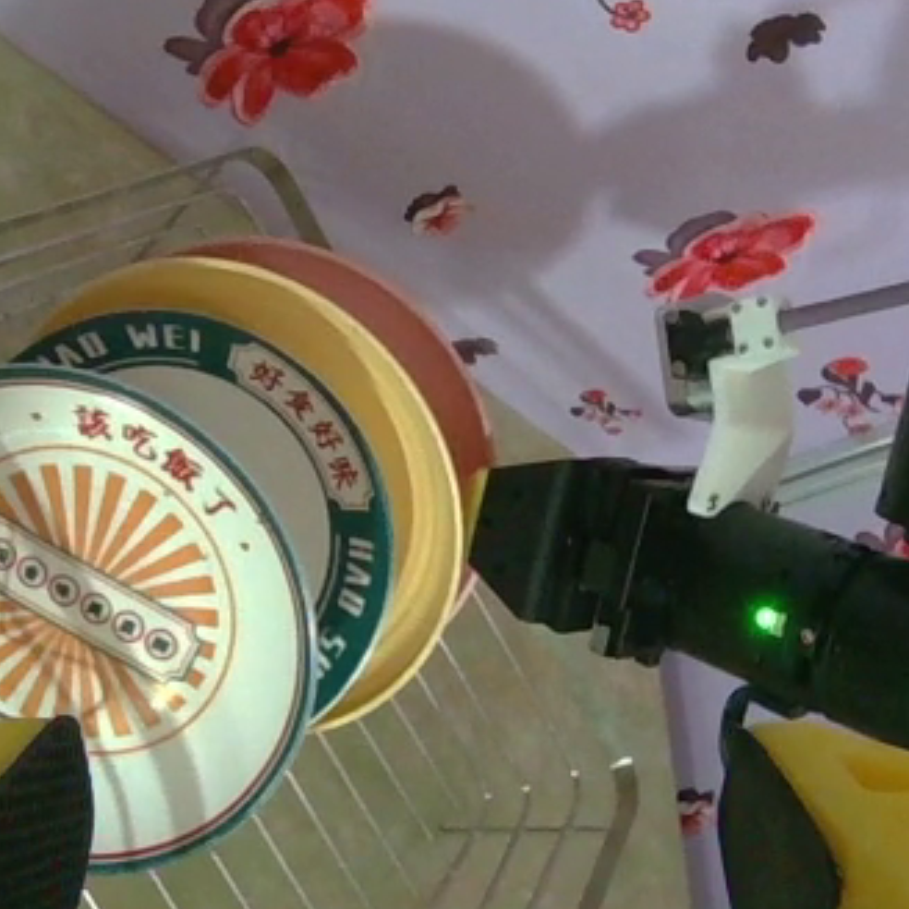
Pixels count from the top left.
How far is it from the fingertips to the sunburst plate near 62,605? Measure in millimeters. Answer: 305
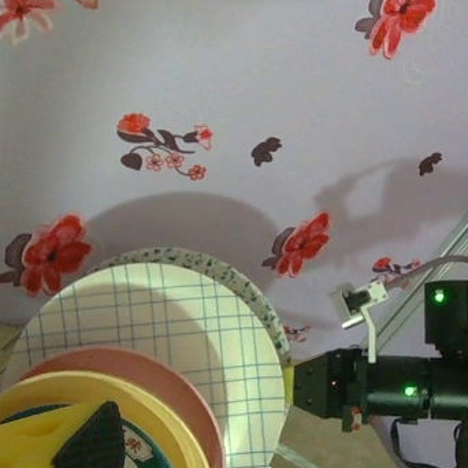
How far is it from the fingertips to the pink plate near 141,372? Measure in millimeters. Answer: 345
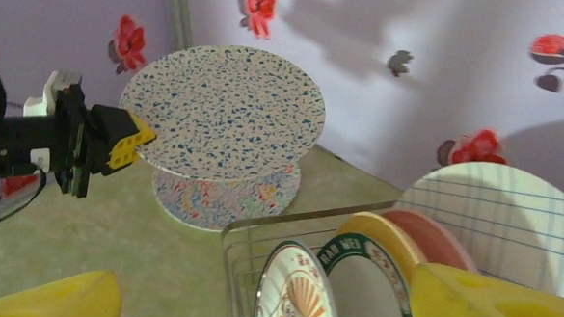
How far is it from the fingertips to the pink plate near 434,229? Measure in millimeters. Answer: 293
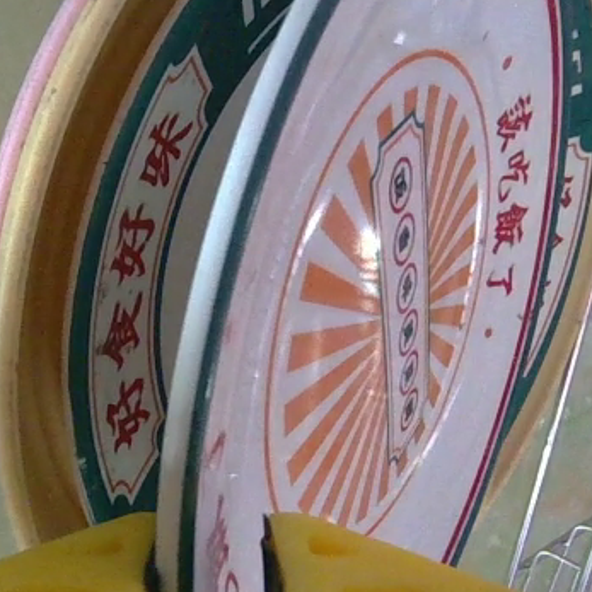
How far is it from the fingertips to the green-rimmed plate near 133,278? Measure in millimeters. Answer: 39
